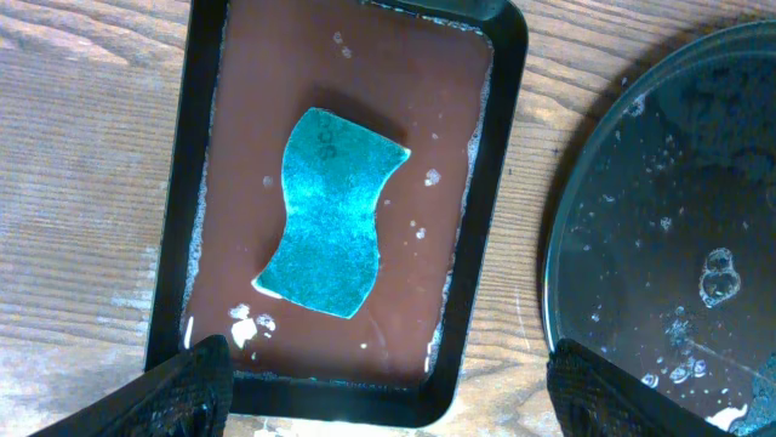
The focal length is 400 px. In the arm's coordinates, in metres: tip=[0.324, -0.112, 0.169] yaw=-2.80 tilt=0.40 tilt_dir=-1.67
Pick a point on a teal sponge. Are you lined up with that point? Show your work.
Teal sponge: pixel (330, 213)
Where the gripper would land: (346, 249)
Offset right in the image ~ -0.010 m
Offset up in the image ~ 0.023 m
Image right, in the arm's axes = (cos(yaw), sin(yaw)) = (cos(-2.80), sin(-2.80)) = (-0.942, -0.335)
Image up, in the arm's axes = (-sin(yaw), cos(yaw)) = (0.335, -0.942)
Move = offset right * image right + offset up * image up = -0.010 * (-0.942, -0.335) + 0.023 * (0.335, -0.942) = (0.017, -0.018) m
Target = tip + move = (0.324, -0.112) + (0.017, -0.018) = (0.341, -0.130) m
Length of the move = sqrt(0.017**2 + (-0.018)**2) = 0.025 m
Lined up (within 0.02 m)? 0.025 >= 0.02, so no
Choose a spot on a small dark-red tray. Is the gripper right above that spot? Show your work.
Small dark-red tray: pixel (230, 145)
Where the gripper would land: (346, 249)
Offset right in the image ~ -0.071 m
Offset up in the image ~ 0.065 m
Image right, in the arm's axes = (cos(yaw), sin(yaw)) = (cos(-2.80), sin(-2.80)) = (-0.942, -0.335)
Image up, in the arm's axes = (-sin(yaw), cos(yaw)) = (0.335, -0.942)
Move = offset right * image right + offset up * image up = -0.071 * (-0.942, -0.335) + 0.065 * (0.335, -0.942) = (0.089, -0.037) m
Target = tip + move = (0.324, -0.112) + (0.089, -0.037) = (0.413, -0.149) m
Length of the move = sqrt(0.089**2 + (-0.037)**2) = 0.096 m
Lined up (within 0.02 m)? 0.096 >= 0.02, so no
